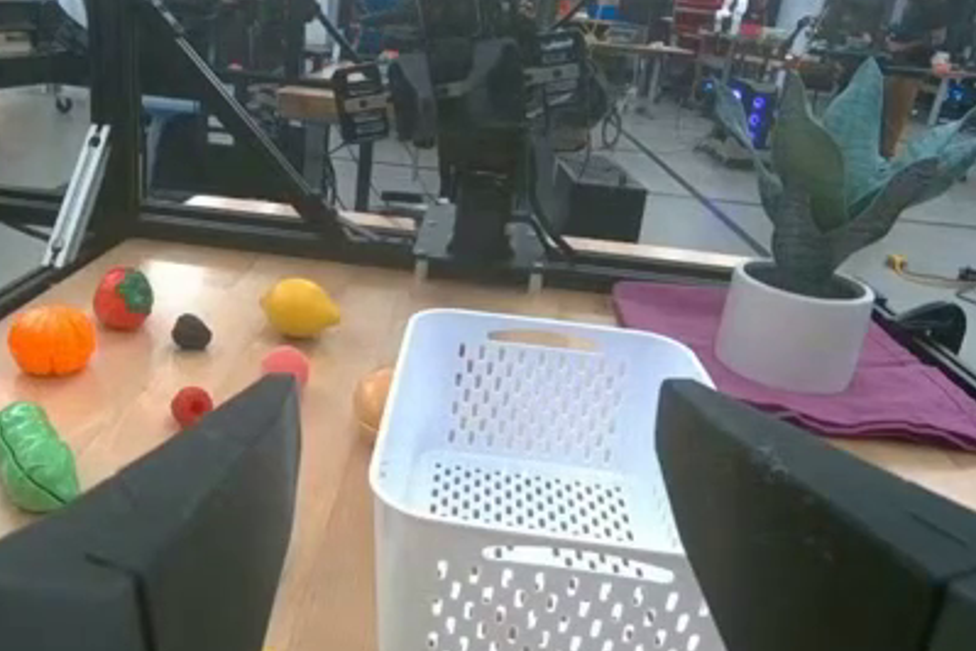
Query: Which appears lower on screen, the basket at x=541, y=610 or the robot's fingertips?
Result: The basket at x=541, y=610
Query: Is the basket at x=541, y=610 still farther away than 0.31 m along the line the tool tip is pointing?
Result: Nope
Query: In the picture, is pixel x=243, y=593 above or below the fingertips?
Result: Below
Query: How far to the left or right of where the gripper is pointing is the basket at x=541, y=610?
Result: 3.9 cm right
